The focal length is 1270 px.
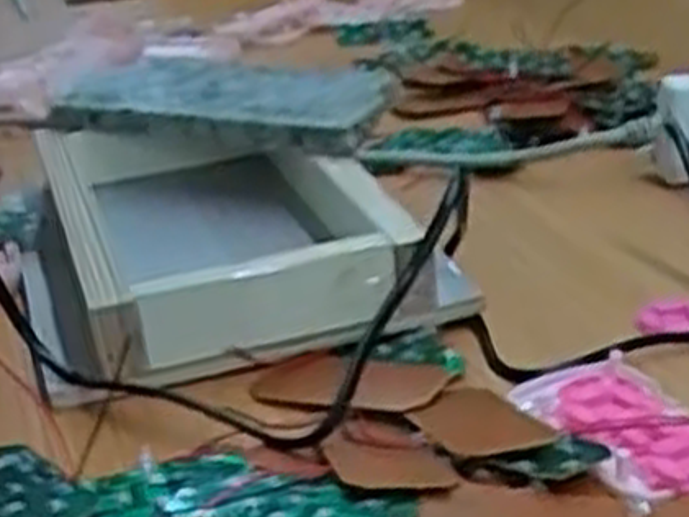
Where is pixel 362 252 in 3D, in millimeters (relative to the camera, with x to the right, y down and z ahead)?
(7, -2, 512)

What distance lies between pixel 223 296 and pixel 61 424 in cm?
7.9

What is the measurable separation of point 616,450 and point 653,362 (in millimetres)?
92

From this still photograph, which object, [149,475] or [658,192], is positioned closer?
[149,475]

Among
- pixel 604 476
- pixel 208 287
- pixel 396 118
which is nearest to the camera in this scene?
pixel 604 476

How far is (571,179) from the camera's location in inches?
28.32

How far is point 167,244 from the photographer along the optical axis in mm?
754

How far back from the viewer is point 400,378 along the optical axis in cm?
49.3

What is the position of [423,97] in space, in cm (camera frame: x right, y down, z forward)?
(5.3, -10.7, 87.0)

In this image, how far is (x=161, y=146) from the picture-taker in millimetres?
699

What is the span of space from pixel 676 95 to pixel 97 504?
0.394 m

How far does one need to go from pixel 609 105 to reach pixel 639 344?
1.037 feet

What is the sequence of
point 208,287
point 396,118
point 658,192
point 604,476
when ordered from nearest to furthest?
point 604,476, point 208,287, point 658,192, point 396,118

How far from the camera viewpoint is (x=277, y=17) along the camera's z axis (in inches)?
43.26

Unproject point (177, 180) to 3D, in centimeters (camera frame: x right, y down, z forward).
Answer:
(-9.2, -4.2, 72.3)

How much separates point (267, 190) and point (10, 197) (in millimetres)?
134

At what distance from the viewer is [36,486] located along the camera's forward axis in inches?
17.13

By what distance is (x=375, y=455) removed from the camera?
42.5cm

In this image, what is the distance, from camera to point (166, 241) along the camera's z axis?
751 millimetres

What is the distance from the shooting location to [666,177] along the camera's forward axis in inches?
27.76

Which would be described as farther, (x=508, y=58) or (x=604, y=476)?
(x=508, y=58)

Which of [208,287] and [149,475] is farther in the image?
[208,287]

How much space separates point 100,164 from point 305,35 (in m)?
0.404
